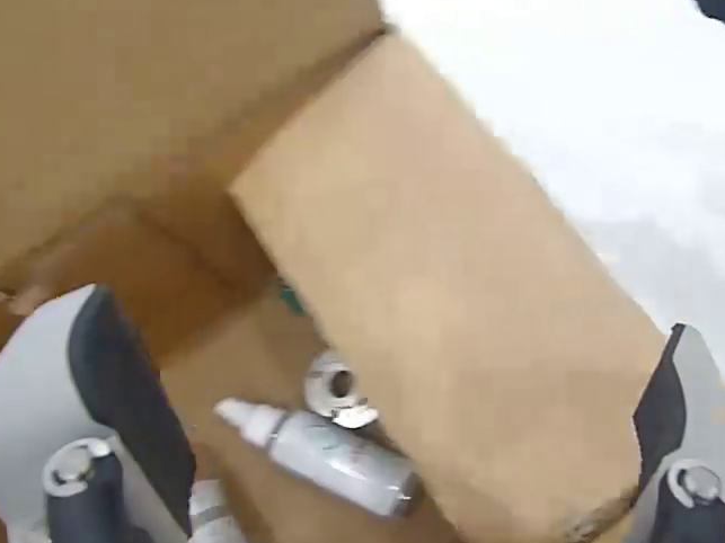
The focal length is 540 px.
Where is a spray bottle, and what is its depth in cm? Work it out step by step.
Location: (320, 455)
Endpoints: (302, 477), (329, 421)
Size in the image = sqrt((329 - 302)**2 + (477 - 421)**2) = 62 px
Real size ~ 3.8 cm
Distance from the camera = focal length * real size / size in the image = 540 * 3.8 / 62 = 33.1 cm
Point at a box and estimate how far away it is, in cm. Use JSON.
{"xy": [18, 43], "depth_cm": 21.1}
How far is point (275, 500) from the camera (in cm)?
35.5
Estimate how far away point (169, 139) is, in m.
0.260
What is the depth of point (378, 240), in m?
0.253
